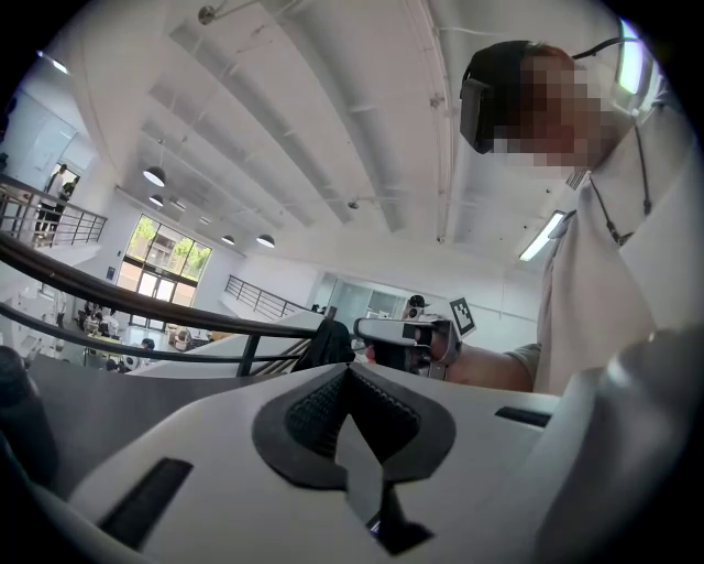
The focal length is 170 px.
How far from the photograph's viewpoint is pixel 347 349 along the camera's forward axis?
49.22 inches

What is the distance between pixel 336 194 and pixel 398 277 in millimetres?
2386

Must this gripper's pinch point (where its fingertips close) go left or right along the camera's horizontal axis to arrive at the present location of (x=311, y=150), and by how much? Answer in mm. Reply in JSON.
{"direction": "left", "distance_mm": 686}

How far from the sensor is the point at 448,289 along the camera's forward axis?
10.087 feet

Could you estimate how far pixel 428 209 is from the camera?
2.84 m

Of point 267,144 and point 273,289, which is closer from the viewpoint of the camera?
point 267,144

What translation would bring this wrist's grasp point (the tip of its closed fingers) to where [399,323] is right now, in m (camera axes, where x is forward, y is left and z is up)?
(0.079, -0.051, 0.004)

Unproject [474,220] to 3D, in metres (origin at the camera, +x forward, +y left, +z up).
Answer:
(2.437, -2.201, 1.075)

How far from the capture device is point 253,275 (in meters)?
5.51

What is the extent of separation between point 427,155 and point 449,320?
2.62m

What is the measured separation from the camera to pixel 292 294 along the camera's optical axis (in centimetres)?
477.6

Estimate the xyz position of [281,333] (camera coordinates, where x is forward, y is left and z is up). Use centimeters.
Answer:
(97.2, 42.9, -32.2)

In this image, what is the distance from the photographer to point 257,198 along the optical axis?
402.5cm

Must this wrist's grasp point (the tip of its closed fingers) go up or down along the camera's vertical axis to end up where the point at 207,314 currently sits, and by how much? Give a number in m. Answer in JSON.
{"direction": "down", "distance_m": 0.095}

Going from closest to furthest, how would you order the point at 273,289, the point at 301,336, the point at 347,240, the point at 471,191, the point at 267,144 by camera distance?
the point at 301,336, the point at 471,191, the point at 267,144, the point at 347,240, the point at 273,289

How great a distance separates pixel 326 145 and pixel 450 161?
1.96 m

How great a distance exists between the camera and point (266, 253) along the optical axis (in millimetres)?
5483

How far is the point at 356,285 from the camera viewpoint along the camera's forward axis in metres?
5.40

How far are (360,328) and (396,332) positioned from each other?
0.04 meters

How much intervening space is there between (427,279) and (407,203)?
1.59m

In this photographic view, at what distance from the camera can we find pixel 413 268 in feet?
11.52

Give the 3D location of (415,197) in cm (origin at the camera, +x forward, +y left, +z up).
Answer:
(271.6, -118.6, 152.4)

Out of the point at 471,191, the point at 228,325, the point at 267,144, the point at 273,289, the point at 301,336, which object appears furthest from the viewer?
the point at 273,289

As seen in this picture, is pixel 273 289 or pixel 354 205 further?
pixel 273 289

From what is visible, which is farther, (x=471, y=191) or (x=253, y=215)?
(x=253, y=215)

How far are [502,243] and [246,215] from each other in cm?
690.9

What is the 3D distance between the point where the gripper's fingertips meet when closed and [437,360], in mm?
146
